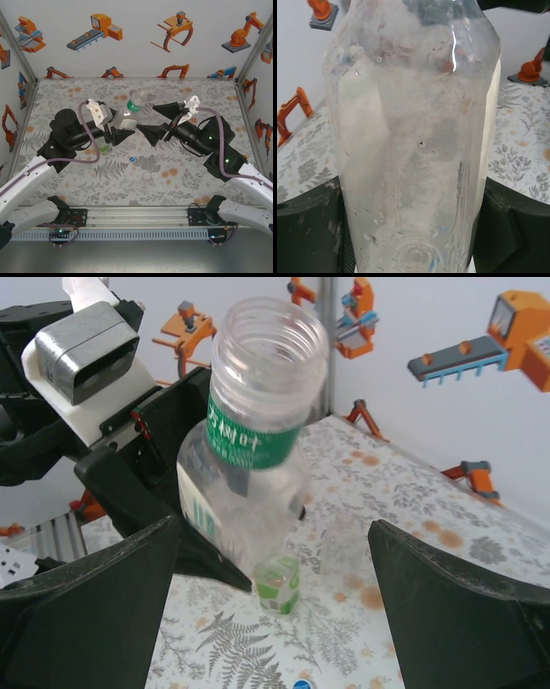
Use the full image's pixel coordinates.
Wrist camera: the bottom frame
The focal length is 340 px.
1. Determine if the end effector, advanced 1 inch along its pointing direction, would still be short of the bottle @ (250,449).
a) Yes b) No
b)
